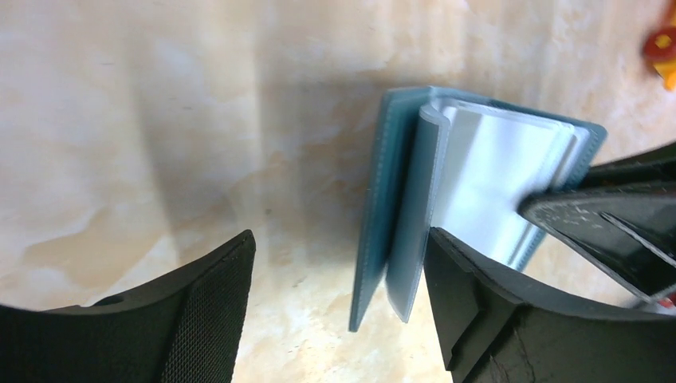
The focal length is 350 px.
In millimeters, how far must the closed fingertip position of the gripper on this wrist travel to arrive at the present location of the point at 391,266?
37

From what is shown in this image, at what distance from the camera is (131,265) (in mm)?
139

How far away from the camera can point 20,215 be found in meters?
0.117

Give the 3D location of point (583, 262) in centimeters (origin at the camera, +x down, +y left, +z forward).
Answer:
(7.6, -25.5, 36.3)

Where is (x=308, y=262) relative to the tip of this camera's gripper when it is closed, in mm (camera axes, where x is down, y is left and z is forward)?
(18, 19, 33)

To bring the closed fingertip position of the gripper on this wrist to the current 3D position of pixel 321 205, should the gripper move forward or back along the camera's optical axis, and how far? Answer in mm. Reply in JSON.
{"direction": "forward", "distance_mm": 29}

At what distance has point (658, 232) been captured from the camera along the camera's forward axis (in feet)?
0.562

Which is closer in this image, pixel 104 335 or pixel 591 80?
pixel 104 335

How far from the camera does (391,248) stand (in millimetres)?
168

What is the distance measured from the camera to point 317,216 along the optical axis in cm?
17.8

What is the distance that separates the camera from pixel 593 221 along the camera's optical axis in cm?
17.4

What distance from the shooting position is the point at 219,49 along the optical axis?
0.135 m

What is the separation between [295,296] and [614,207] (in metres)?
0.167

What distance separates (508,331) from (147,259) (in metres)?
0.135

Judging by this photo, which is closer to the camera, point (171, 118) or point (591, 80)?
point (171, 118)

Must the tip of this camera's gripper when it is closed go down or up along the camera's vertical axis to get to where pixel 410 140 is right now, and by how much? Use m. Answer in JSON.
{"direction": "up", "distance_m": 0.041}

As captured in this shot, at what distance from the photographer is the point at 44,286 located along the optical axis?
125mm

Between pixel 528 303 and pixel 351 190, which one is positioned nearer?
pixel 528 303

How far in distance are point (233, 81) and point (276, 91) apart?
0.018 meters

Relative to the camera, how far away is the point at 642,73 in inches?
12.66

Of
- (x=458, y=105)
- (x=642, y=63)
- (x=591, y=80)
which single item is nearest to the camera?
(x=458, y=105)

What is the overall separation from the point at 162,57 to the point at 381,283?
165 millimetres

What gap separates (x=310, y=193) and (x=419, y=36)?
0.101m

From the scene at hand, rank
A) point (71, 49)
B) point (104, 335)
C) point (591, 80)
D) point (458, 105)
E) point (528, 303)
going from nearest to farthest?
point (104, 335) < point (528, 303) < point (71, 49) < point (458, 105) < point (591, 80)

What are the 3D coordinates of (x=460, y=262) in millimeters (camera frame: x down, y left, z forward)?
(22, -37, 108)

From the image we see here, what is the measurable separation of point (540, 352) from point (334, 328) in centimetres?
15.7

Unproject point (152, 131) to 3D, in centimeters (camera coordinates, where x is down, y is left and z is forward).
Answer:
(-2.3, 7.3, 13.1)
